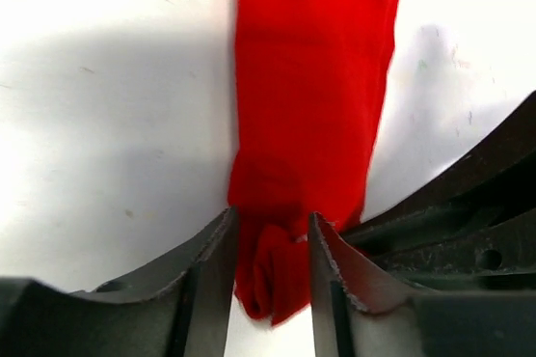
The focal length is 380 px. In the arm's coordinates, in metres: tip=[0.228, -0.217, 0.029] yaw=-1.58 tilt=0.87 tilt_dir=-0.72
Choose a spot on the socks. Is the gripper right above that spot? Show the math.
Socks: pixel (299, 114)
Spot straight below the gripper: (255, 209)
Error right in the image ≈ 0.021 m
Error up in the image ≈ 0.039 m
Image right, in the arm's axes = (cos(yaw), sin(yaw)) = (cos(-1.58), sin(-1.58)) = (-0.009, -1.000)
Image up, in the arm's axes = (-sin(yaw), cos(yaw)) = (1.000, -0.009)
Move = error right × image right + error up × image up = 0.021 × (-0.009, -1.000) + 0.039 × (1.000, -0.009) = (0.039, -0.021) m
Goal = tip + move = (0.228, -0.217) + (0.039, -0.021) = (0.267, -0.238) m
Distance to move = √(0.039² + (-0.021)²) = 0.044 m
Lined up (within 0.02 m)? 0.044 ≥ 0.02, so no
